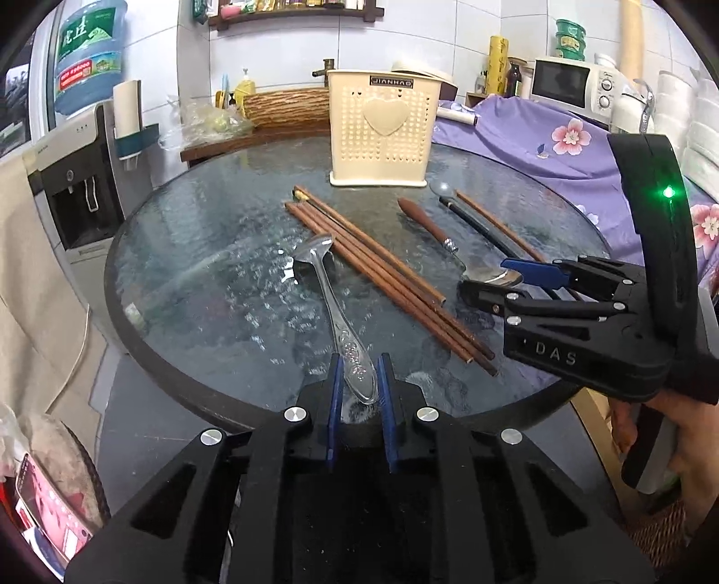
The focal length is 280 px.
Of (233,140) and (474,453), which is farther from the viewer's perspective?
(233,140)

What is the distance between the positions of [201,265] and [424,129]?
30.2 cm

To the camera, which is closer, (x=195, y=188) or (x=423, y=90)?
(x=423, y=90)

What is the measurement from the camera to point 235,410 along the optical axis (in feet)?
0.394

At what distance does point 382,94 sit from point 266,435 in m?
0.345

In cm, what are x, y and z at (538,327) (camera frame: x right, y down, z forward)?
(7.8, 1.6, 10.2)

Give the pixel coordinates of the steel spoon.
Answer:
[333,297]

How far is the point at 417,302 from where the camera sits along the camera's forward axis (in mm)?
178

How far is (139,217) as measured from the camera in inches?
11.68

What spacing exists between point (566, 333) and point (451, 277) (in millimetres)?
119

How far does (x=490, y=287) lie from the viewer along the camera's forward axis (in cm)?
15.6

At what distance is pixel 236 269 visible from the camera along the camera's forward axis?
210 mm

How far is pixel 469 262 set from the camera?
0.223 metres

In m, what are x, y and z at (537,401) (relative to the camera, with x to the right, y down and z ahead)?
(0.099, 0.061, 0.121)

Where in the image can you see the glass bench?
(202, 279)

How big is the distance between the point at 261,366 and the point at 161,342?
0.255 ft

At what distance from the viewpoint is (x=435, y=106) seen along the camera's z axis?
0.284 m

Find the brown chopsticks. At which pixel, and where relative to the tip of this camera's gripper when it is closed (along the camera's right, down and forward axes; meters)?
(382, 279), offset (0.017, -0.043, 0.063)

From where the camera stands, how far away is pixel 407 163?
1.107 feet
